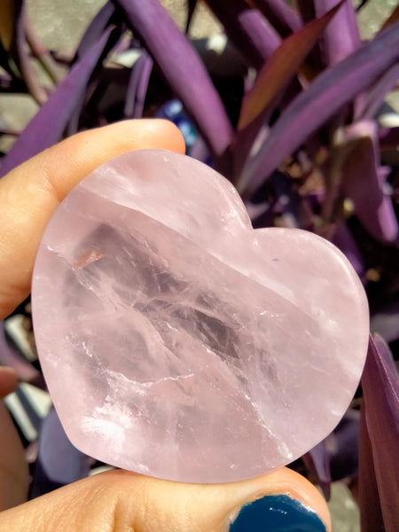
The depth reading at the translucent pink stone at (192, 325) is 12.2 centimetres.
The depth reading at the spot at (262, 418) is 11.8 centimetres.
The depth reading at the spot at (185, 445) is 11.9 centimetres.
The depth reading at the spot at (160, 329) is 12.2 centimetres.
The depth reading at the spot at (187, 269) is 12.2 centimetres.
